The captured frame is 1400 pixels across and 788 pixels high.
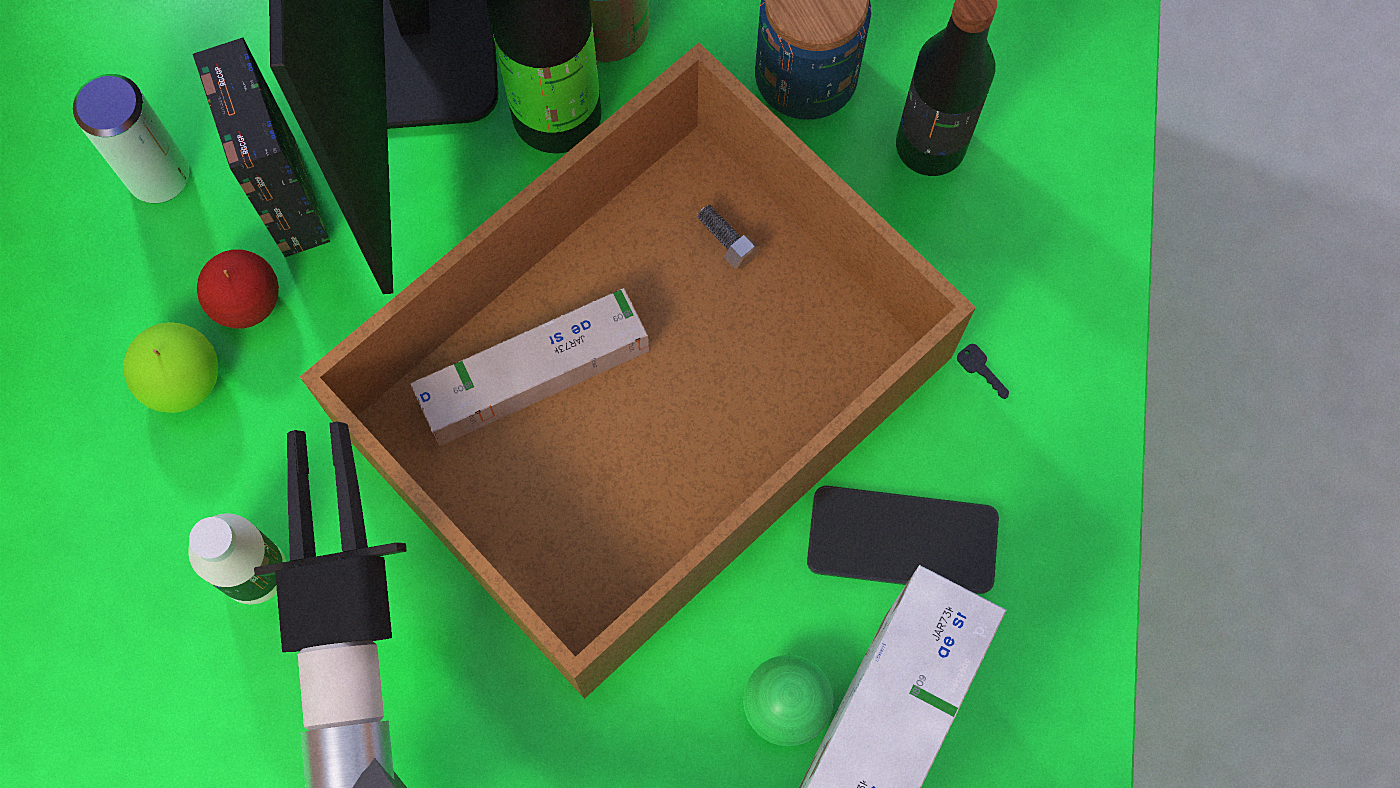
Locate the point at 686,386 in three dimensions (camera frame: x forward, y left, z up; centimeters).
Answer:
(135.1, 1.1, 0.6)

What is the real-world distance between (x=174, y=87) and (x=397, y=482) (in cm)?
45.5

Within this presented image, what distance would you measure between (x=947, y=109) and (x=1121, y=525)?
35.3 centimetres

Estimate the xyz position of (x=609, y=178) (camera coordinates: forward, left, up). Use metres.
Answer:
(1.357, 0.073, 0.174)

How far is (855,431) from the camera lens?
1.272m

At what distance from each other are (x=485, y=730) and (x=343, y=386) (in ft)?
0.924

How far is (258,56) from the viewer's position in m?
1.437

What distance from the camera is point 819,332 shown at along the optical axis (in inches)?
53.73

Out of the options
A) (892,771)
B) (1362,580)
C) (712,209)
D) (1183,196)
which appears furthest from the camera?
(1183,196)

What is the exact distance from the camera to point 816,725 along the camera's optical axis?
1.225 metres

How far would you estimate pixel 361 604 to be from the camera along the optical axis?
110.7 centimetres

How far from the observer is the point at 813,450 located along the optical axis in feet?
3.985

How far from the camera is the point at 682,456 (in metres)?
1.334

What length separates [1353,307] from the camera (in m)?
2.073

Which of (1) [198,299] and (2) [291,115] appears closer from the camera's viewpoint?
(1) [198,299]

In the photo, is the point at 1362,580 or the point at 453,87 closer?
the point at 453,87

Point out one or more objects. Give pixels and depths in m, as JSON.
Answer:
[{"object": "bottle", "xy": [234, 557], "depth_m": 1.206}, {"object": "key", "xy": [979, 366], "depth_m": 1.356}]

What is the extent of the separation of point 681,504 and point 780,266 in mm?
216
